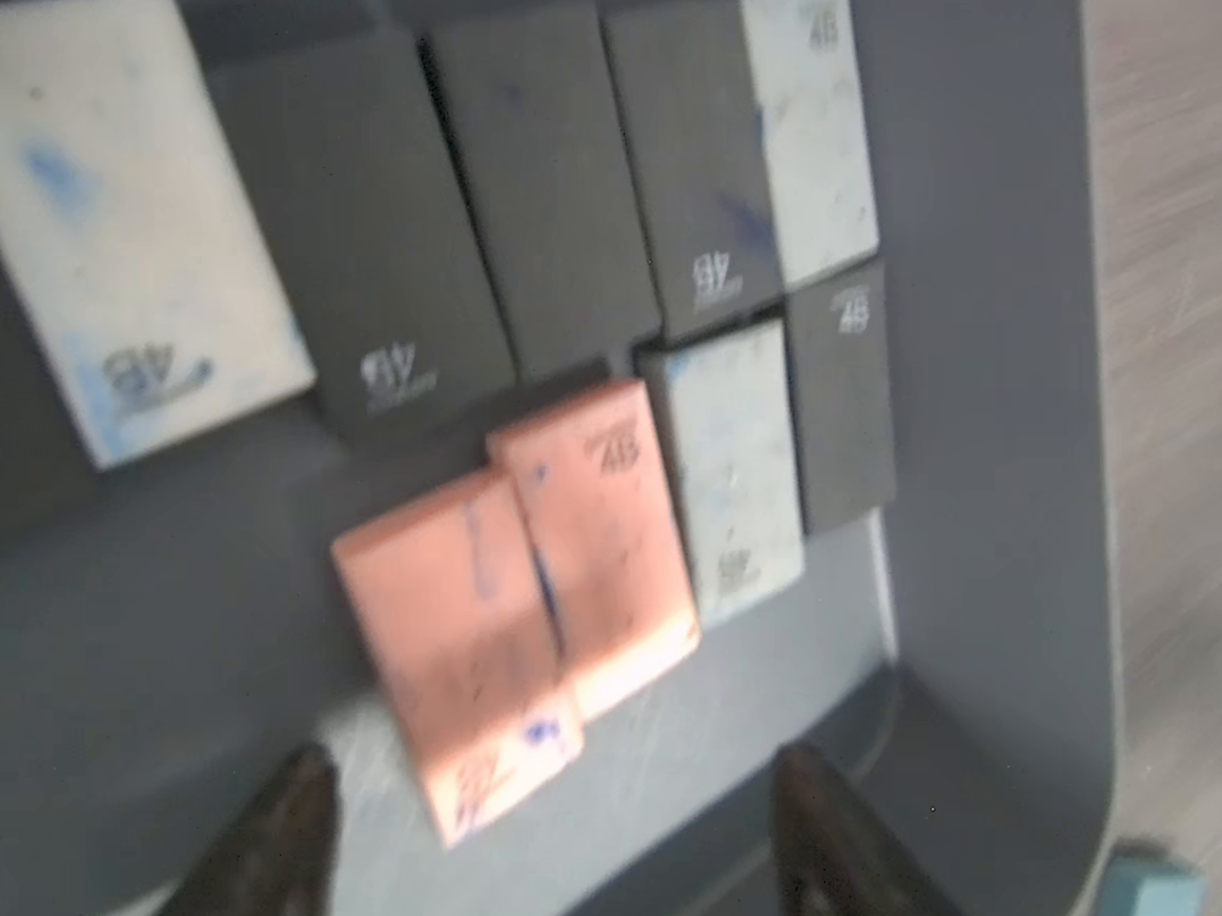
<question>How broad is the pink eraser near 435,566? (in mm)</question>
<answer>roughly 25 mm</answer>
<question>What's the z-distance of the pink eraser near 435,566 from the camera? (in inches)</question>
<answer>roughly 3.6 in</answer>
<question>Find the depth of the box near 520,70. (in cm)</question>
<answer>roughly 9.1 cm</answer>
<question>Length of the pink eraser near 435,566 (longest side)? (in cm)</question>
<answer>roughly 4.5 cm</answer>
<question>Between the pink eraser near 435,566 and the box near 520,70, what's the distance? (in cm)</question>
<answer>roughly 6.1 cm</answer>
